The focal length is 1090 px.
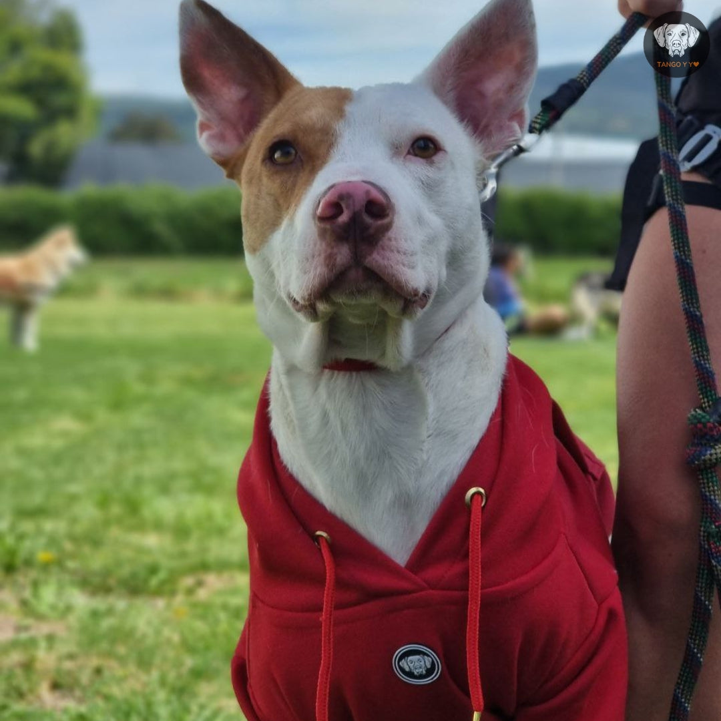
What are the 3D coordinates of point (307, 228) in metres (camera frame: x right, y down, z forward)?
(-0.11, -0.26, 2.18)

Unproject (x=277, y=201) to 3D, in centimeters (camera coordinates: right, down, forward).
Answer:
(-18, -35, 240)

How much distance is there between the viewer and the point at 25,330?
14555 millimetres

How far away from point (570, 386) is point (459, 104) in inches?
321

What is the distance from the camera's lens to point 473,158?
8.41 feet

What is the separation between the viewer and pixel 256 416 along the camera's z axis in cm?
256

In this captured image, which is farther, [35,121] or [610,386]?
[35,121]

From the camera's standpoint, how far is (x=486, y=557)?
7.16ft

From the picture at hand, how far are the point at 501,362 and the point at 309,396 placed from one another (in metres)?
0.44

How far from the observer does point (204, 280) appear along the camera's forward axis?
2389 cm

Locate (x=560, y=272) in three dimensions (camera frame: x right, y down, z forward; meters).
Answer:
(4.83, -2.14, 26.27)

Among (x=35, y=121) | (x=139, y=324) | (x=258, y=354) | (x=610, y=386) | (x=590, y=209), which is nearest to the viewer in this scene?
(x=610, y=386)

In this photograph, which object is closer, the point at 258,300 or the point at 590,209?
the point at 258,300

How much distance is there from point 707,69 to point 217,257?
100 feet

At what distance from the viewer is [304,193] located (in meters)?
2.29

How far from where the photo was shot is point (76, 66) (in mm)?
60625

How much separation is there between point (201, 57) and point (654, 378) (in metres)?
1.35

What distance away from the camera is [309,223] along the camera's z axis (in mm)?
2170

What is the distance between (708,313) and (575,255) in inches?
1227

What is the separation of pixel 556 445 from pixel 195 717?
5.18 feet

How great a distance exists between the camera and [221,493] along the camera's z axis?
6309 mm

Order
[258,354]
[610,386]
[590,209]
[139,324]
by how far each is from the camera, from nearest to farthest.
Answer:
[610,386] → [258,354] → [139,324] → [590,209]
